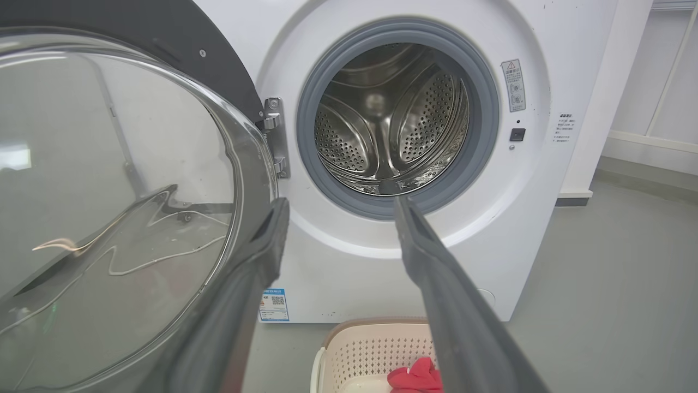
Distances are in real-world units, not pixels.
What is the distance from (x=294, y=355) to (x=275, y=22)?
65.8cm

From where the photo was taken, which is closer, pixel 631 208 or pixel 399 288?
pixel 399 288

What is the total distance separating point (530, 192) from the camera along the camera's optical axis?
0.480 m

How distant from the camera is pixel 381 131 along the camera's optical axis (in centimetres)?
84.7

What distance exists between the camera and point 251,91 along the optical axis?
0.365 meters

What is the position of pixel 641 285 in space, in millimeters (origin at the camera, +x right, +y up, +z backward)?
(873, -285, -741)

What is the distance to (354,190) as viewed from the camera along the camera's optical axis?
1.813 ft

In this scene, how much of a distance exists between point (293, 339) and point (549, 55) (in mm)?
750

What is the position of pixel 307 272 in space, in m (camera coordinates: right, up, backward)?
(-0.083, -0.176, -0.571)

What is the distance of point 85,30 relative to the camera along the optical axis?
19.8 cm

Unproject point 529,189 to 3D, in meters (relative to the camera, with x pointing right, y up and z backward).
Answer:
(0.330, 0.000, -0.476)

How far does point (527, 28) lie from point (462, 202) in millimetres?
296

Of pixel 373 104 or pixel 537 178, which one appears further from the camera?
pixel 373 104

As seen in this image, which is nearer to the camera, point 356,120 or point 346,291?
point 346,291

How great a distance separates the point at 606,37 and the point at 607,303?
0.713m

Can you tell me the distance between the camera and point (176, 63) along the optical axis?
0.263m

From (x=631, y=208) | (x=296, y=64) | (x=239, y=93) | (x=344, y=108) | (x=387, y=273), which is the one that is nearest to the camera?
(x=239, y=93)

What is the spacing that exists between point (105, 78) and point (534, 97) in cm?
54.8

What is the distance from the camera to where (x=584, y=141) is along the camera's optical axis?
3.408ft

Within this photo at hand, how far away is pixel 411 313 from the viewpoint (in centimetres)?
62.4

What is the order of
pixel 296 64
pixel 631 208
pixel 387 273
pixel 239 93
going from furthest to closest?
pixel 631 208 → pixel 387 273 → pixel 296 64 → pixel 239 93

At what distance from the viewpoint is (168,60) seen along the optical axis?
0.839 feet

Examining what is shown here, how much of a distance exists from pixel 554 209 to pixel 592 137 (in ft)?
1.067
